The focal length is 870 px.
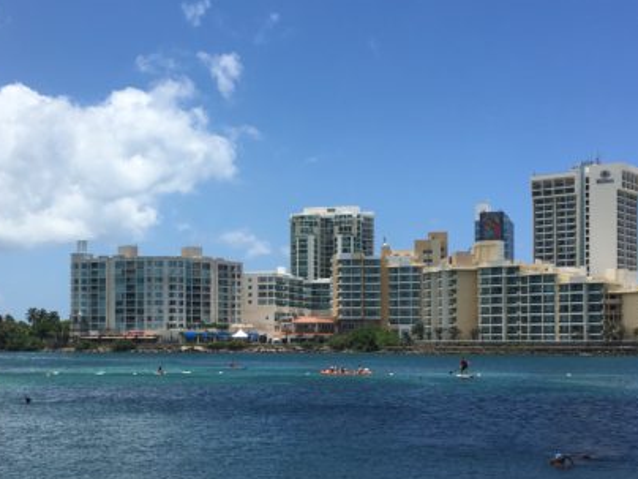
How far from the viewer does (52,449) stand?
38197mm

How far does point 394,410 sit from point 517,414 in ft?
28.0

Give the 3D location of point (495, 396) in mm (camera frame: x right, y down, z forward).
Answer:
(15394, 13877, 77601)

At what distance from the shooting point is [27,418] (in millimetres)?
53824

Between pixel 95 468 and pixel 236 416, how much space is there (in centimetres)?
2443

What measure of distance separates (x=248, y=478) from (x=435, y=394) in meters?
51.2

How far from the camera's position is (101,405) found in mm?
64588

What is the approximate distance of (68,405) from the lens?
64.4m

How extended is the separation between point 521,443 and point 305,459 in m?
12.2

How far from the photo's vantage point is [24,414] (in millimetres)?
55975

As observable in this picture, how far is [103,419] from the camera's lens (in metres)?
53.3

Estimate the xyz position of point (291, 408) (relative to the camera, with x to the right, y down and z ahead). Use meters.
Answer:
(-2.03, 12.46, 63.30)

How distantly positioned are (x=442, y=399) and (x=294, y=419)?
22391 millimetres

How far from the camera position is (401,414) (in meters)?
58.0

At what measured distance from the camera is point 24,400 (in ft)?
225

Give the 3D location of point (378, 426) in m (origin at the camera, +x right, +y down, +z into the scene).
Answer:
(3.42, 10.86, 50.37)

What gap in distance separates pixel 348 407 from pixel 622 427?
2053 centimetres

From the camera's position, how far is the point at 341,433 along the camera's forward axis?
1810 inches
